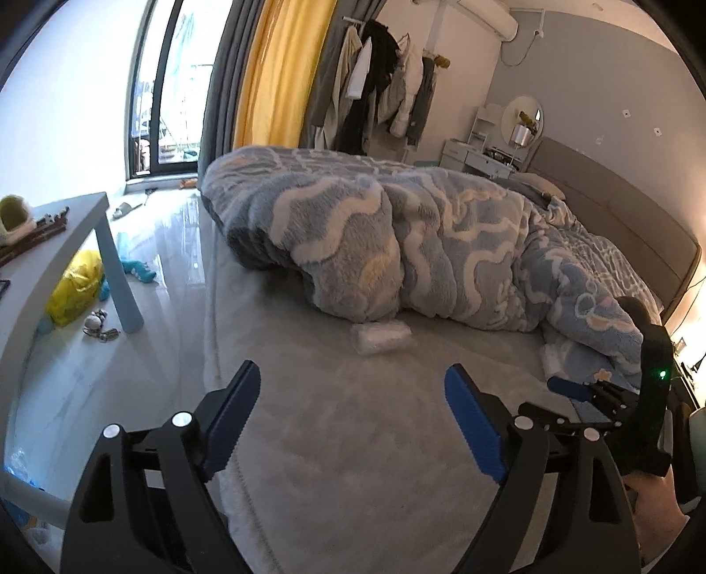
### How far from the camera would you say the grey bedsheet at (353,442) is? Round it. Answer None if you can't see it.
20cm

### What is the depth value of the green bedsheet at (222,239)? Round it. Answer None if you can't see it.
None

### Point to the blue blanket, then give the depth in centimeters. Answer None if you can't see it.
(419,247), 31cm

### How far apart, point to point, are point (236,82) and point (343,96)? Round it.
68cm

